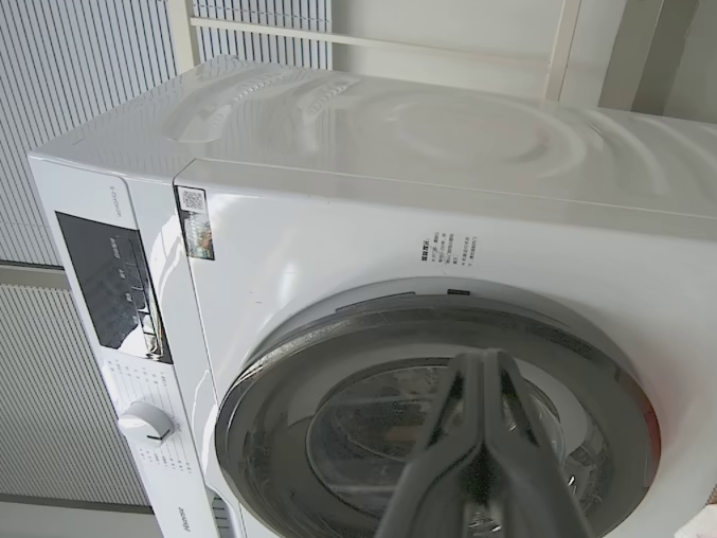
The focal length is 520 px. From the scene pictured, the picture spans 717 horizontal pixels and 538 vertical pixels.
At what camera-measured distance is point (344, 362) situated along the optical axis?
0.51 metres

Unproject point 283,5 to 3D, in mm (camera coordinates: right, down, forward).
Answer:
(-145, -529, 1159)

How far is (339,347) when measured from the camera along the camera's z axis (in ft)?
1.59

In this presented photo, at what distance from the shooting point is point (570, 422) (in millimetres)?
485

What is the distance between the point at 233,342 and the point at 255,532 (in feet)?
1.04

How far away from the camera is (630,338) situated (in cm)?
47.1

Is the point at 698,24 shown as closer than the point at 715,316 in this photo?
No

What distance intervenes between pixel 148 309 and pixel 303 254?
17.1cm

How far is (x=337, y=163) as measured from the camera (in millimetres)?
530

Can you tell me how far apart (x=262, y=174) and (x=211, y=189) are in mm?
48

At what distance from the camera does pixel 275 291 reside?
1.679 ft

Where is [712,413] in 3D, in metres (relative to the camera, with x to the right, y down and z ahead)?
(0.382, 0.156, 0.494)

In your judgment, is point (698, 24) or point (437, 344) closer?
point (437, 344)

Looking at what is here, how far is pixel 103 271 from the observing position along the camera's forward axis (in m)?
0.54

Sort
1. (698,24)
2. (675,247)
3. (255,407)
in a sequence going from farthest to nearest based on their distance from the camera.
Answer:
1. (698,24)
2. (255,407)
3. (675,247)

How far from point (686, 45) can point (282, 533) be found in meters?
1.18

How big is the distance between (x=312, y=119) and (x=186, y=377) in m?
0.32

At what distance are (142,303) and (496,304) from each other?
0.34 meters

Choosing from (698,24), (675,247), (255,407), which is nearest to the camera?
(675,247)

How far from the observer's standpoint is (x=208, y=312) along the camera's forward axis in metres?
0.54

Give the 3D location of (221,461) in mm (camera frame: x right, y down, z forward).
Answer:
(-141, 201, 559)

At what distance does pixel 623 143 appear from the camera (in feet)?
2.07
